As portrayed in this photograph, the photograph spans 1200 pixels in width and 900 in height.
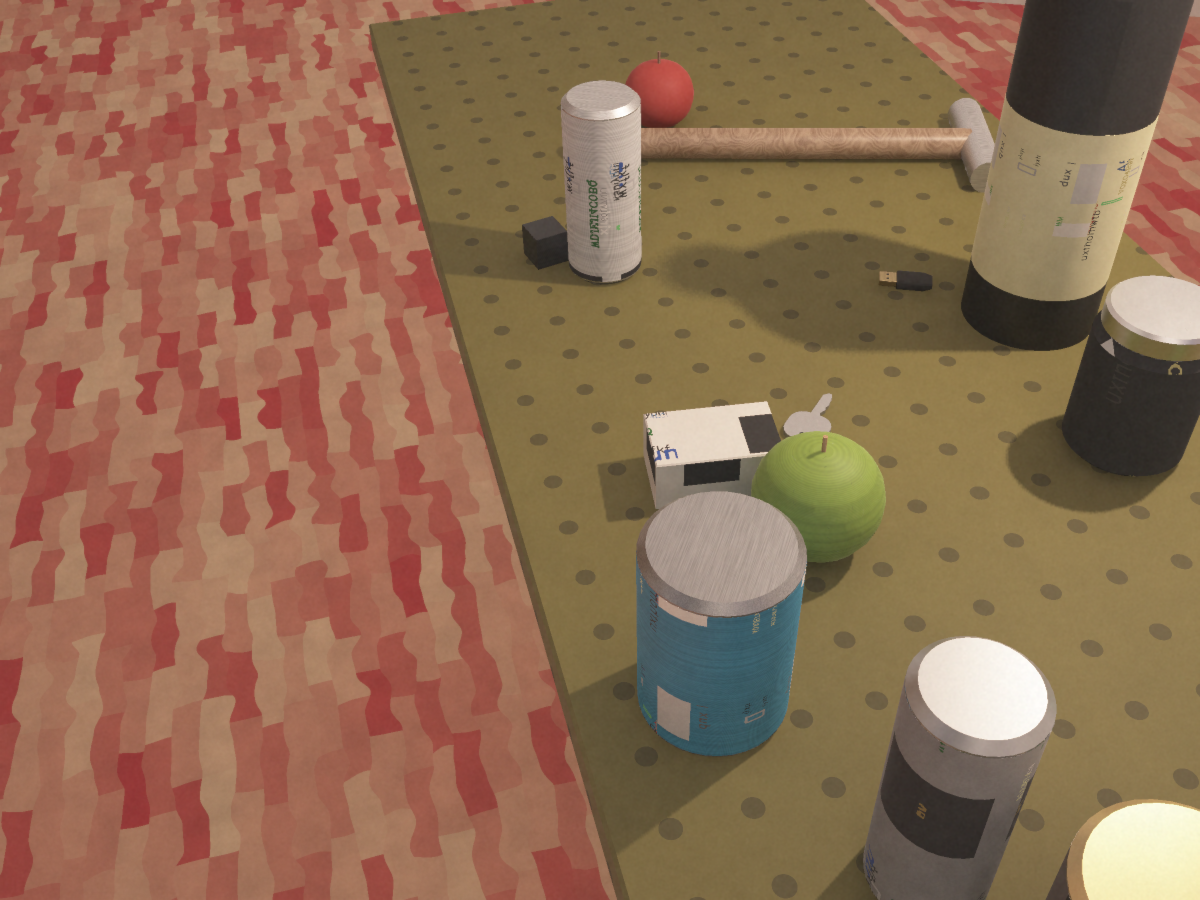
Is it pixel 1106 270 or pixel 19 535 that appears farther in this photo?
pixel 19 535

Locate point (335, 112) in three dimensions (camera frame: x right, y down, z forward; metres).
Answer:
(-0.642, -0.819, 2.886)

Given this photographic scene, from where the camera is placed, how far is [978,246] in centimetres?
78.1

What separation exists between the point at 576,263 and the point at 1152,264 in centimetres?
41.6

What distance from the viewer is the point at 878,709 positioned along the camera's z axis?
58.1cm

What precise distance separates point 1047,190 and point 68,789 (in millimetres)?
1363

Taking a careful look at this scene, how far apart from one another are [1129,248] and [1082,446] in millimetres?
253

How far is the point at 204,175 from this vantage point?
2.67 metres

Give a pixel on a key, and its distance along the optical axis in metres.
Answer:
[809,419], 0.737 metres

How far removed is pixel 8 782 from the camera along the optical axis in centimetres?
151.6

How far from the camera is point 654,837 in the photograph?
0.53 meters

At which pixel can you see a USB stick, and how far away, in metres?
(906, 280), 0.839 metres

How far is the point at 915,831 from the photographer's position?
0.46m

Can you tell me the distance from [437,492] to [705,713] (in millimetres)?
1389

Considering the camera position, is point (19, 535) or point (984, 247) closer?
point (984, 247)

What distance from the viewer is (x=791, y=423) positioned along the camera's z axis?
2.410 ft

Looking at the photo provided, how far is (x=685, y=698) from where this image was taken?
21.03 inches

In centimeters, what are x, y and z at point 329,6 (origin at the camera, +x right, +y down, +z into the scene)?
(-76.8, -125.9, 337.8)

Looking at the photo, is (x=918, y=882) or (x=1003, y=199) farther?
(x=1003, y=199)
